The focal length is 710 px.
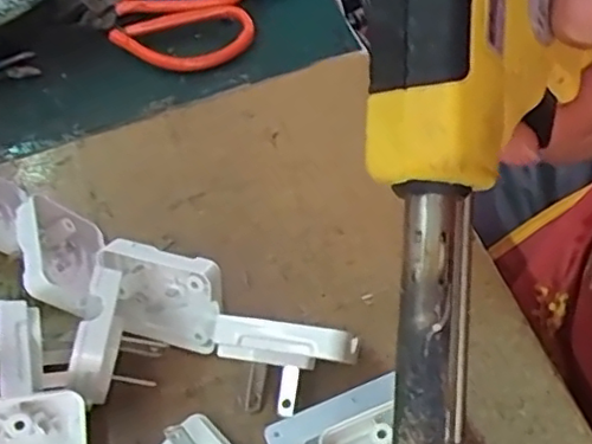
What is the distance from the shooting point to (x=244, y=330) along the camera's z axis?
0.796 feet

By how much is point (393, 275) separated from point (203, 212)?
92 millimetres

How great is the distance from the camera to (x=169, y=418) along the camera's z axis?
269 millimetres

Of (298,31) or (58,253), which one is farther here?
(298,31)

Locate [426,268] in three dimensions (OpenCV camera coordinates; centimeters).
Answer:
(3.2, 1.1, 16.8)

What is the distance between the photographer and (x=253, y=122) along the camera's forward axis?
352 mm

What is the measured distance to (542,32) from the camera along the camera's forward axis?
19.9cm

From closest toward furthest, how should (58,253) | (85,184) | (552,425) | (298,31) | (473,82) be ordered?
(473,82) → (552,425) → (58,253) → (85,184) → (298,31)

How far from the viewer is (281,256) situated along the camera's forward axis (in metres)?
0.300

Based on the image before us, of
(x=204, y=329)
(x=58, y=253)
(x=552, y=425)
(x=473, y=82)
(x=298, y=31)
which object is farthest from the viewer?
(x=298, y=31)

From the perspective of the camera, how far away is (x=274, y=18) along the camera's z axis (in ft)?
1.317

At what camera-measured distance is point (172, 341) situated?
0.925ft

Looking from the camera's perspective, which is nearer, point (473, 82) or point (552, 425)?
point (473, 82)

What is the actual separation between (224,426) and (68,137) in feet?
0.600

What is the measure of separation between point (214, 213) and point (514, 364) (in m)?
0.145

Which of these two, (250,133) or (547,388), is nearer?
(547,388)

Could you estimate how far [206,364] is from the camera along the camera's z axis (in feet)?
0.903

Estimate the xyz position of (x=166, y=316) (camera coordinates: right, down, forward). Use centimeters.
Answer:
(-5.2, 3.8, 28.8)

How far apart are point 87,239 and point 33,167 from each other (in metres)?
0.065

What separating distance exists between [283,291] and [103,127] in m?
0.143

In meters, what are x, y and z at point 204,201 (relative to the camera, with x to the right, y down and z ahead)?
(-0.041, -0.009, 0.326)

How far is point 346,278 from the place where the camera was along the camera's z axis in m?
0.290

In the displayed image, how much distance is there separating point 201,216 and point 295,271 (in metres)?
0.054
